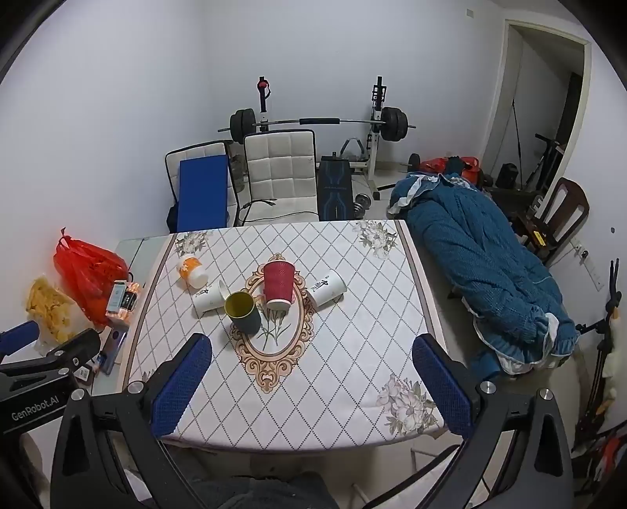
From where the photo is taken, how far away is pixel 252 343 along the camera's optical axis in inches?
21.87

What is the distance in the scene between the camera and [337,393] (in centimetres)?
47.7

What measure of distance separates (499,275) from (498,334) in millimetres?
320

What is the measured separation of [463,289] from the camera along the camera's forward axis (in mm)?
1118

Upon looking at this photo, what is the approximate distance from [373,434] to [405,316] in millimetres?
311

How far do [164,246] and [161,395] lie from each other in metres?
0.872

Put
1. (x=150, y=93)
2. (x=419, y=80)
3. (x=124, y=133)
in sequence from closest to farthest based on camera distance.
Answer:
1. (x=124, y=133)
2. (x=150, y=93)
3. (x=419, y=80)

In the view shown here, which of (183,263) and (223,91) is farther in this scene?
(223,91)

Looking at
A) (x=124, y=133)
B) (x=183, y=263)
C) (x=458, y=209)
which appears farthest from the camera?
(x=458, y=209)

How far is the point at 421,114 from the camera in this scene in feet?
6.232

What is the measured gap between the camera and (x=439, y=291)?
148.5 cm

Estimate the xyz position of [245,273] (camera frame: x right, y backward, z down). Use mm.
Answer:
(-192, -692, 19)

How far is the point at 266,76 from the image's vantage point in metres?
1.610

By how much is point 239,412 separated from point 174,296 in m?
0.393

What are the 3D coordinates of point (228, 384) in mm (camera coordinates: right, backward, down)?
(-191, -489, 273)

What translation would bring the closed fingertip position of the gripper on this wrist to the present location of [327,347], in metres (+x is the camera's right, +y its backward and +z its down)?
(0.036, -0.420, 0.154)

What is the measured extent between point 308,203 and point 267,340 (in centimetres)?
99.1

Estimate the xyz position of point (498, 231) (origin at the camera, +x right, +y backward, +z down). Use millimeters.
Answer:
(1239, -1237, -229)

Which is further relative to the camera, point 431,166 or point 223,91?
point 431,166

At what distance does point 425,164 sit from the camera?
207.5cm

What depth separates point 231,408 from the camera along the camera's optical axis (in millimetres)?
452

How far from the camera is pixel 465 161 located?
196.0cm

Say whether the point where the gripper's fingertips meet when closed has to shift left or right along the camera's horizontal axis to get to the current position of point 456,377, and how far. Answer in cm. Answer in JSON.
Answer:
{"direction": "right", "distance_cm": 5.4}

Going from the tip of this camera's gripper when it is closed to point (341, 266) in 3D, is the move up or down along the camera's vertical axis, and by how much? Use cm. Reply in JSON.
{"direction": "up", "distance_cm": 3.8}

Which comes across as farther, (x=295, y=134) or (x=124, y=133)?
(x=295, y=134)

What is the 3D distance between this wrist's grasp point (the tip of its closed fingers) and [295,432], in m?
0.429

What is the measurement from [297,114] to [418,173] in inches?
48.30
